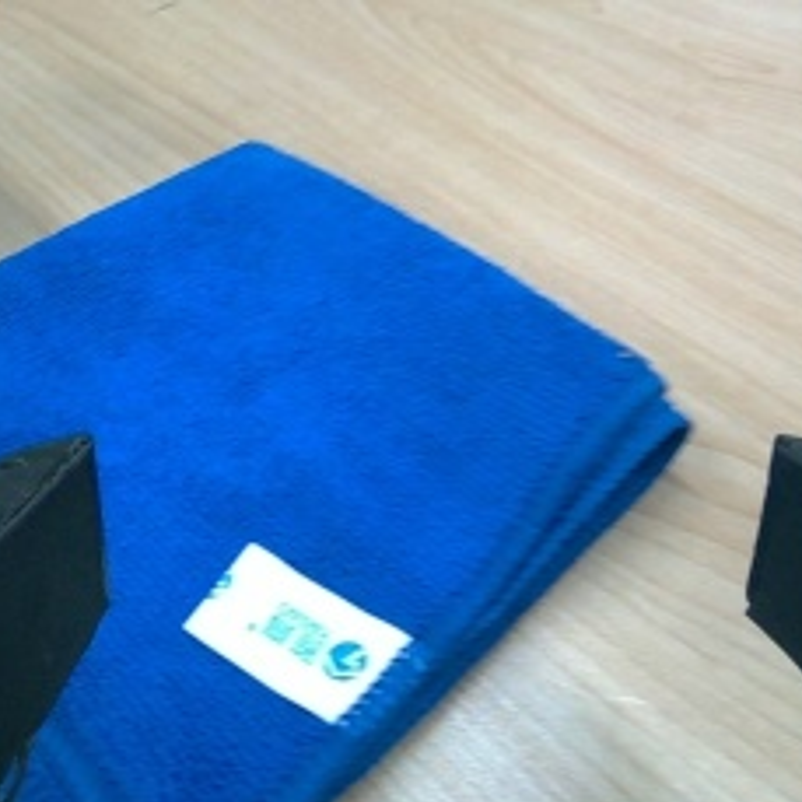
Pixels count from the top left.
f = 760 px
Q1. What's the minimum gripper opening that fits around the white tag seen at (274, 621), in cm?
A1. 1.9 cm

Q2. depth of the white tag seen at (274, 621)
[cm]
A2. 13.8 cm

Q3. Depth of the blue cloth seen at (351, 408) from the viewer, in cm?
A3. 16.7 cm

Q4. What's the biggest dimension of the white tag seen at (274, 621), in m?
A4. 0.034 m

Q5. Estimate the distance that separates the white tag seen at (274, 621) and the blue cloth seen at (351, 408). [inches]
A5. 2.0 in

